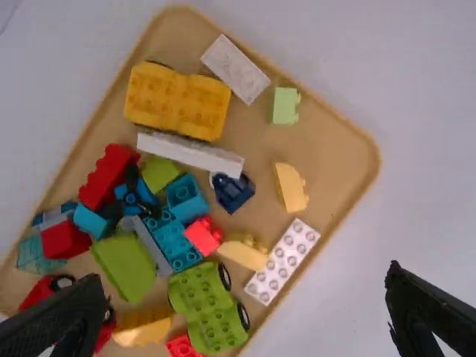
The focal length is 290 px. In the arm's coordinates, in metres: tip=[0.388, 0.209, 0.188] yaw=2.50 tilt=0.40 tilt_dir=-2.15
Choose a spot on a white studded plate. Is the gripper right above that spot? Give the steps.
White studded plate: pixel (282, 260)
Spot straight below the gripper: (250, 202)
Offset right in the image ≈ 0.033 m
Offset up in the image ≈ -0.061 m
Image right, in the arm's axes = (cos(yaw), sin(yaw)) = (cos(2.50), sin(2.50)) = (-0.801, 0.598)
Image up, in the arm's axes = (-sin(yaw), cos(yaw)) = (-0.598, -0.801)
Move = offset right * image right + offset up * image up = 0.033 * (-0.801, 0.598) + (-0.061) * (-0.598, -0.801) = (0.010, 0.069) m
Goal = tip + move = (0.388, 0.209) + (0.010, 0.069) = (0.398, 0.278) m
Distance to move = sqrt(0.010^2 + 0.069^2) = 0.070 m
Lined up (within 0.02 m)? 0.070 >= 0.02, so no
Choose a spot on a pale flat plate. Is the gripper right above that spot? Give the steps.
Pale flat plate: pixel (236, 68)
Spot straight below the gripper: (250, 202)
Offset right in the image ≈ -0.014 m
Offset up in the image ≈ 0.132 m
Image right, in the arm's axes = (cos(yaw), sin(yaw)) = (cos(2.50), sin(2.50)) = (-0.801, 0.598)
Image up, in the arm's axes = (-sin(yaw), cos(yaw)) = (-0.598, -0.801)
Move = offset right * image right + offset up * image up = -0.014 * (-0.801, 0.598) + 0.132 * (-0.598, -0.801) = (-0.068, -0.114) m
Goal = tip + move = (0.388, 0.209) + (-0.068, -0.114) = (0.320, 0.095) m
Distance to move = sqrt((-0.068)^2 + (-0.114)^2) = 0.133 m
Lined up (within 0.02 m)? 0.133 >= 0.02, so no
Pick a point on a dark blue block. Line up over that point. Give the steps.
Dark blue block: pixel (232, 191)
Spot straight below the gripper: (250, 202)
Offset right in the image ≈ -0.017 m
Offset up in the image ≈ 0.015 m
Image right, in the arm's axes = (cos(yaw), sin(yaw)) = (cos(2.50), sin(2.50)) = (-0.801, 0.598)
Image up, in the arm's axes = (-sin(yaw), cos(yaw)) = (-0.598, -0.801)
Move = offset right * image right + offset up * image up = -0.017 * (-0.801, 0.598) + 0.015 * (-0.598, -0.801) = (0.005, -0.022) m
Goal = tip + move = (0.388, 0.209) + (0.005, -0.022) = (0.393, 0.187) m
Distance to move = sqrt(0.005^2 + (-0.022)^2) = 0.023 m
Lined up to begin with (within 0.02 m)? 0.023 >= 0.02, so no
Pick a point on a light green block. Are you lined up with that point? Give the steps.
Light green block: pixel (285, 105)
Spot straight below the gripper: (250, 202)
Offset right in the image ≈ 0.033 m
Offset up in the image ≈ 0.093 m
Image right, in the arm's axes = (cos(yaw), sin(yaw)) = (cos(2.50), sin(2.50)) = (-0.801, 0.598)
Image up, in the arm's axes = (-sin(yaw), cos(yaw)) = (-0.598, -0.801)
Move = offset right * image right + offset up * image up = 0.033 * (-0.801, 0.598) + 0.093 * (-0.598, -0.801) = (-0.082, -0.055) m
Goal = tip + move = (0.388, 0.209) + (-0.082, -0.055) = (0.306, 0.154) m
Distance to move = sqrt((-0.082)^2 + (-0.055)^2) = 0.099 m
Lined up (within 0.02 m)? 0.099 >= 0.02, so no
